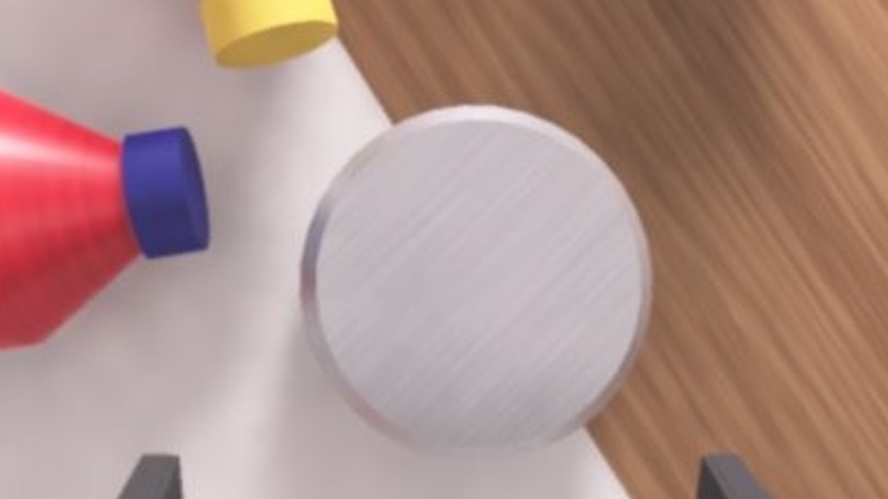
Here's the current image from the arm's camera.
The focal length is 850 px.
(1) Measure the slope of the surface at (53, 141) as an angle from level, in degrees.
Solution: 50 deg.
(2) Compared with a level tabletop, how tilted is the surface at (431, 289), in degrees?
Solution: 0 deg.
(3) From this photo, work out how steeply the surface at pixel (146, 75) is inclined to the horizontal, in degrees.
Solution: 0 deg.
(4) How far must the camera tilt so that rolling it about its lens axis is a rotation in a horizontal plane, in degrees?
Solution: 7 deg.
